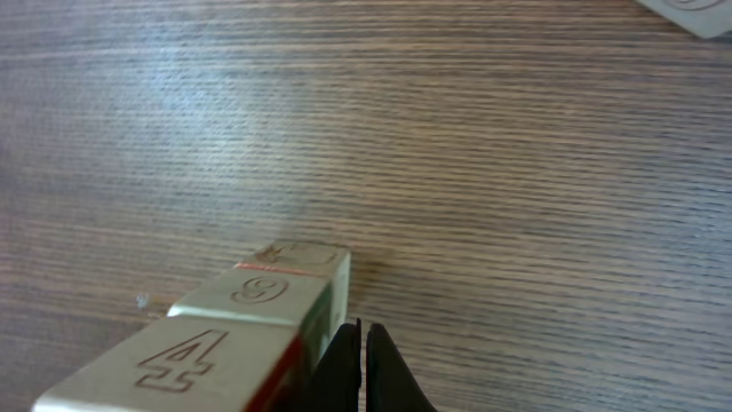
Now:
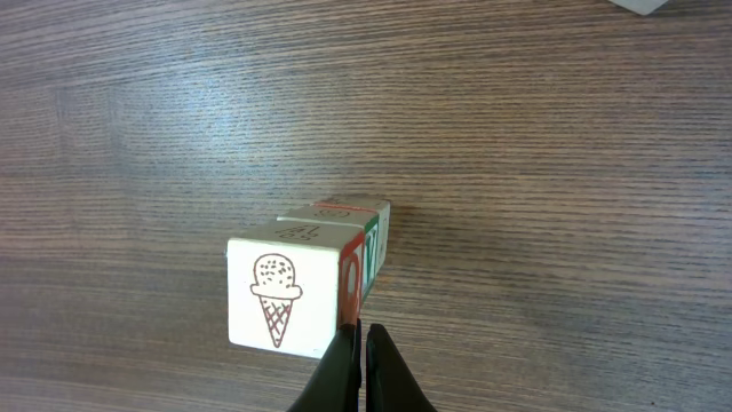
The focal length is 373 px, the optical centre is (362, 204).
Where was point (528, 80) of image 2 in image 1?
[543, 112]
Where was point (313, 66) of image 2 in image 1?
[260, 69]
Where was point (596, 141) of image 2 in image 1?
[623, 199]
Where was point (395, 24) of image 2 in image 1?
[371, 21]
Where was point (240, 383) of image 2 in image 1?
out of view
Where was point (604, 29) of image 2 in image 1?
[648, 52]
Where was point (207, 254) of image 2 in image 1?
[116, 300]
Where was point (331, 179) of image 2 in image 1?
[277, 218]
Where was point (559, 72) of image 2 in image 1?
[584, 105]
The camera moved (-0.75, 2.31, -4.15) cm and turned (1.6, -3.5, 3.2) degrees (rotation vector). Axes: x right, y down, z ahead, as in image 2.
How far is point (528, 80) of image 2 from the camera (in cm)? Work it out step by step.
Same point in image 1: (543, 112)
Lens distortion: small
Without the rotation = (543, 112) rotated by (-1.6, 3.5, -3.2) degrees = (565, 109)
Parallax in x = 565 − 528 = 37 px
Pixels from centre = 565 − 362 = 203 px
Depth = (focal length × move right − pixels from centre × move ahead) ÷ parallax = (373 × (-0.75) − 203 × (-4.15)) ÷ 37 = (-279.75 − (-842.45)) ÷ 37 = 562.7 ÷ 37 = 15.2 cm
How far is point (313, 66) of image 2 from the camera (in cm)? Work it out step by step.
Same point in image 1: (260, 69)
Lens distortion: small
Without the rotation = (260, 69) rotated by (-1.6, 3.5, -3.2) degrees = (278, 88)
Parallax in x = 278 − 313 = -35 px
Pixels from centre = 278 − 362 = -84 px
Depth = (focal length × move right − pixels from centre × move ahead) ÷ parallax = (373 × (-0.75) − (-84) × (-4.15)) ÷ (-35) = (-279.75 − 348.6) ÷ (-35) = -628.35 ÷ (-35) = 18.0 cm
